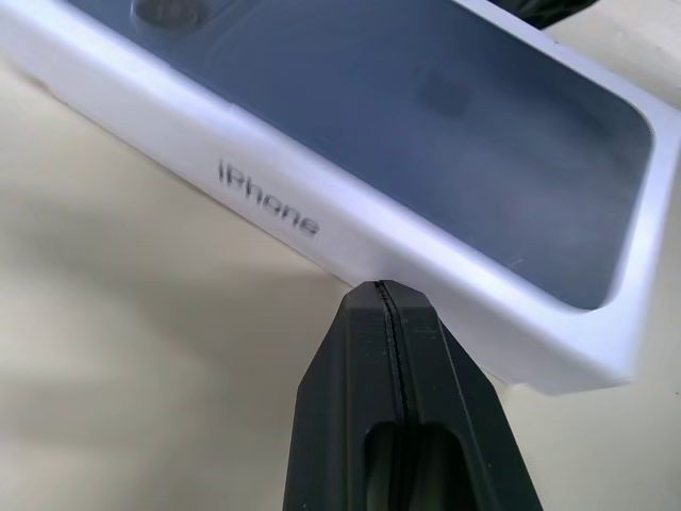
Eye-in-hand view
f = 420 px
Between the spot at (520, 35) and the spot at (437, 184), which is nearer the lens? -> spot at (437, 184)
Between the spot at (118, 145) and the spot at (229, 85), which is nearer the lens? -> spot at (229, 85)
please estimate depth for the spot at (452, 159)
Measure in centimeters. Roughly is fine. -> 10
